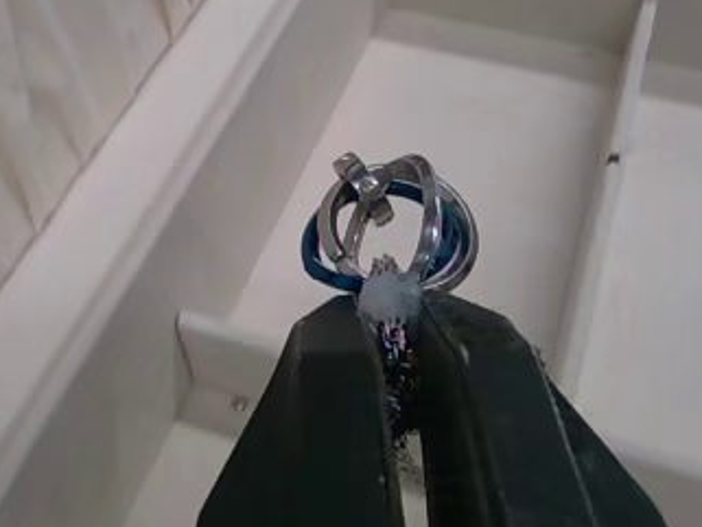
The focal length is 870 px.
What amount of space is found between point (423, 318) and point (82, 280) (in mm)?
87

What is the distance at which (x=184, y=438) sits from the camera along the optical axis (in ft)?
0.594

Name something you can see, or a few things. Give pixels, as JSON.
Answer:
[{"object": "silver chain", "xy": [390, 226]}]

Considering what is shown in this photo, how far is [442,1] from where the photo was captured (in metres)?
0.255

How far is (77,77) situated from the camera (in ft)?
0.531

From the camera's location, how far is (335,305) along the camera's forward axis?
0.096 meters

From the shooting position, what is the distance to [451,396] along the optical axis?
7.7 cm

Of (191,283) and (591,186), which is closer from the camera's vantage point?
(191,283)

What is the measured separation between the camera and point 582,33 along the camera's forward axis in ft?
0.810

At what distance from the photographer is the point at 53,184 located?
15.9 centimetres

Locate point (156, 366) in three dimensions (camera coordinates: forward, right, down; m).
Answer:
(0.171, -0.039, 0.020)

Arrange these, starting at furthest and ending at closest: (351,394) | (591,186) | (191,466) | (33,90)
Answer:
(591,186) > (191,466) > (33,90) > (351,394)

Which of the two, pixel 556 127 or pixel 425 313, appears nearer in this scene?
pixel 425 313

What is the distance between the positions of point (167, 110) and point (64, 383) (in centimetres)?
6.4

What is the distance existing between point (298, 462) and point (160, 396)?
0.114m

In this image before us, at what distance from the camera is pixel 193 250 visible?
0.178 metres

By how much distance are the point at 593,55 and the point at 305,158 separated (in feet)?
0.295

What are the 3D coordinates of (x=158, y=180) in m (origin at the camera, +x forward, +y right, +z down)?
(0.172, -0.039, -0.017)
